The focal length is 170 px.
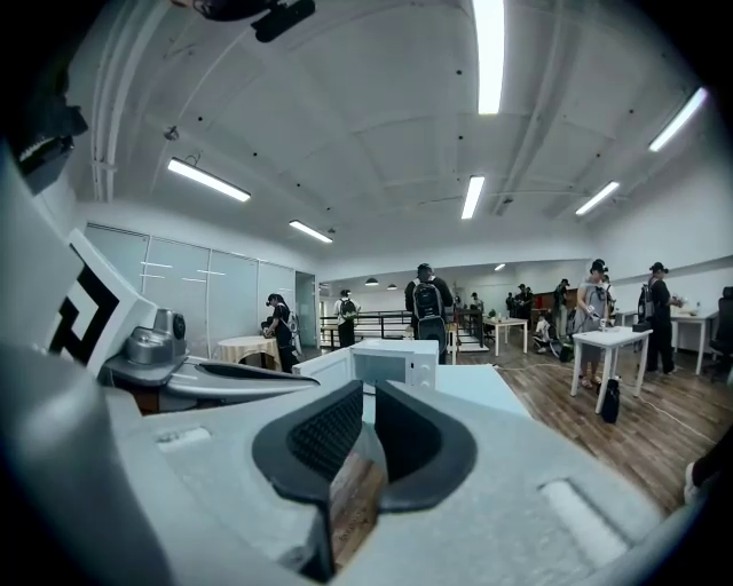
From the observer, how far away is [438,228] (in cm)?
403.8

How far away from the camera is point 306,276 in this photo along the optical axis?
15.870 ft

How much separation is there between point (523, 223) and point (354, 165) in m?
4.141

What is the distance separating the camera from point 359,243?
4.777 meters

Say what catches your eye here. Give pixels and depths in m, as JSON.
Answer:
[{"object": "microwave", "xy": [395, 363], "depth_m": 0.996}]

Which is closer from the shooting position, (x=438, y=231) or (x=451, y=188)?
(x=451, y=188)

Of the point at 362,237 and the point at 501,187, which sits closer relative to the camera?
the point at 501,187

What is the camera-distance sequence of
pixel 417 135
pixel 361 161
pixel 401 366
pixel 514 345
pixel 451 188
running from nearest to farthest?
1. pixel 401 366
2. pixel 417 135
3. pixel 361 161
4. pixel 451 188
5. pixel 514 345

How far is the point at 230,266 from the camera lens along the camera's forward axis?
268.9cm

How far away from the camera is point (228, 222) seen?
8.550 ft

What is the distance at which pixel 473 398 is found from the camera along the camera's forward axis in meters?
0.664

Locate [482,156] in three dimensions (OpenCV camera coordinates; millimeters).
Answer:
(1835, -2224, 2050)

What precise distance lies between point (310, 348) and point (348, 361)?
14.388ft

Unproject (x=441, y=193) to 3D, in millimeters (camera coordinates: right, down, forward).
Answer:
(1528, -2107, 3207)

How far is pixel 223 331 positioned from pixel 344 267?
335.4 cm

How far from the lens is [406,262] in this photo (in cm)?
428.8

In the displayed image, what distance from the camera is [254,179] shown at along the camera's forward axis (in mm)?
2406

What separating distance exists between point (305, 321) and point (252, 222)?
2.920 meters
